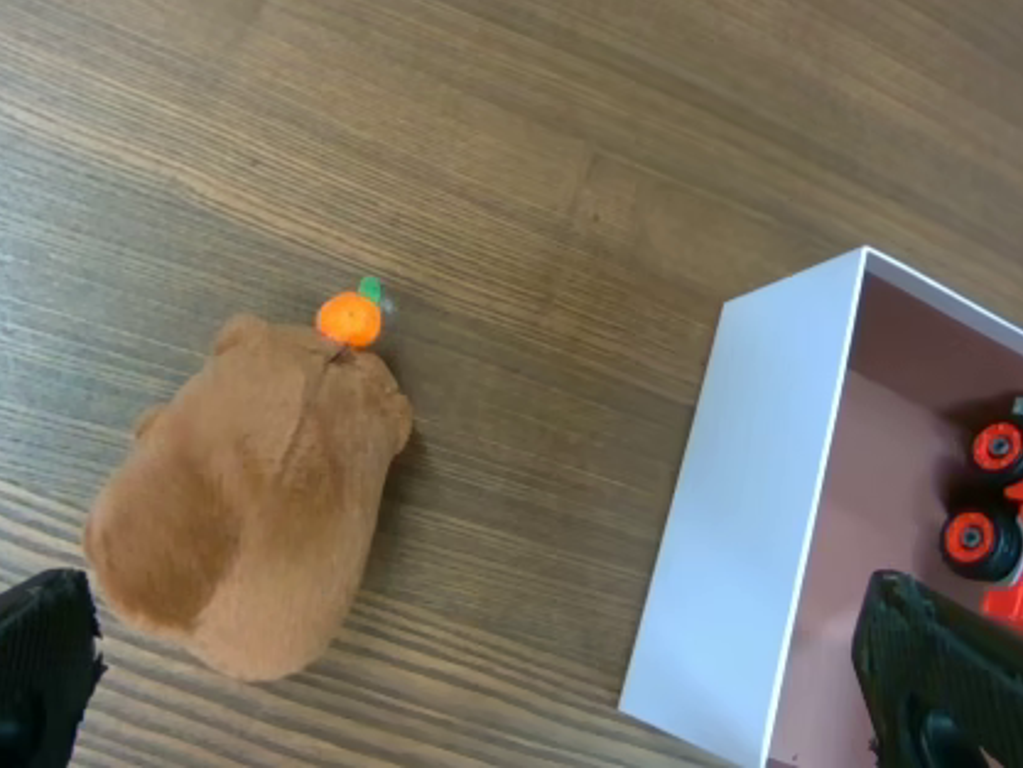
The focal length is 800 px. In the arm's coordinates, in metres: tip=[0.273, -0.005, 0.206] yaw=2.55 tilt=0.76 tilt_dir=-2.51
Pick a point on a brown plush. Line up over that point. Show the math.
Brown plush: pixel (246, 501)
Where the gripper would land: (320, 563)
Error right in the image ≈ -0.022 m
Error up in the image ≈ 0.017 m
Image right, in the arm's axes = (cos(yaw), sin(yaw)) = (cos(2.55), sin(2.55)) = (-0.830, 0.558)
Image up, in the arm's axes = (-sin(yaw), cos(yaw)) = (-0.558, -0.830)
Move = error right × image right + error up × image up = -0.022 × (-0.830, 0.558) + 0.017 × (-0.558, -0.830) = (0.009, -0.026) m
Goal = tip + move = (0.273, -0.005) + (0.009, -0.026) = (0.282, -0.031) m
Distance to move = √(0.009² + (-0.026)²) = 0.028 m
Lined up before moving (within 0.02 m)? 0.028 ≥ 0.02, so no
